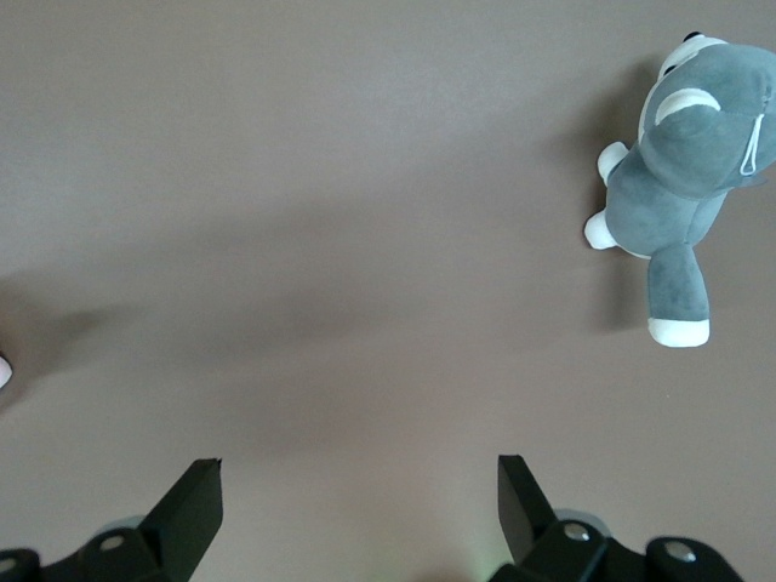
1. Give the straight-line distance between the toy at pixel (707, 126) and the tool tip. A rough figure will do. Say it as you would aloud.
thirty-six centimetres
